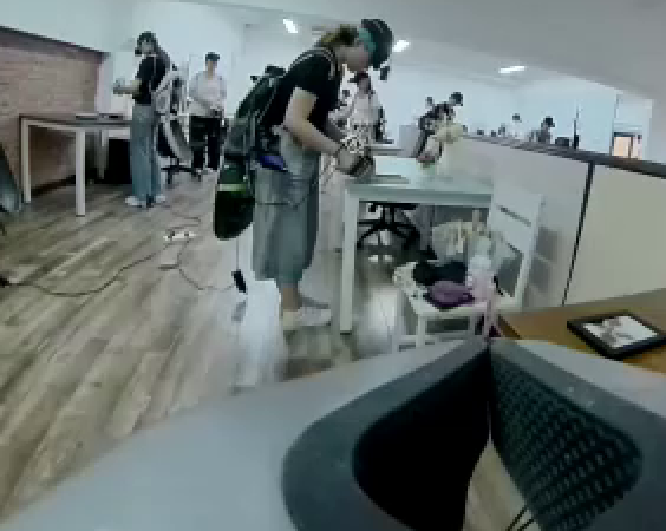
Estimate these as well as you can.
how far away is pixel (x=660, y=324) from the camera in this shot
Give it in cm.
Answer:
48.1 centimetres.
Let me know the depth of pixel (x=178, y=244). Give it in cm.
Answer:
285.8 centimetres.
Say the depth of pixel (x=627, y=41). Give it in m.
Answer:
3.113 metres.
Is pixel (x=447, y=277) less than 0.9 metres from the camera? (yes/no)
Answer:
No.
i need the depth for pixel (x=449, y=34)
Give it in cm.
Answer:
371.1 centimetres.
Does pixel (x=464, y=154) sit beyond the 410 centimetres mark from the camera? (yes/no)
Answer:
No.
